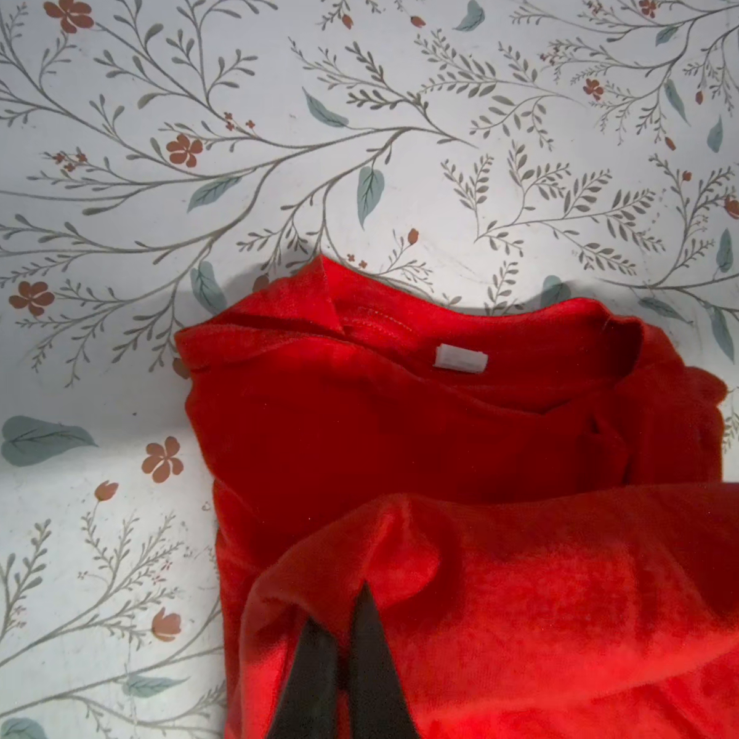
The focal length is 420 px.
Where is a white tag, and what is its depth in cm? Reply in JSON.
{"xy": [460, 358], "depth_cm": 20.6}
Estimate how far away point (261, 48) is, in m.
0.212
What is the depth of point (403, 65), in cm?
23.3
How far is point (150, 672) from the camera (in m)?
0.161
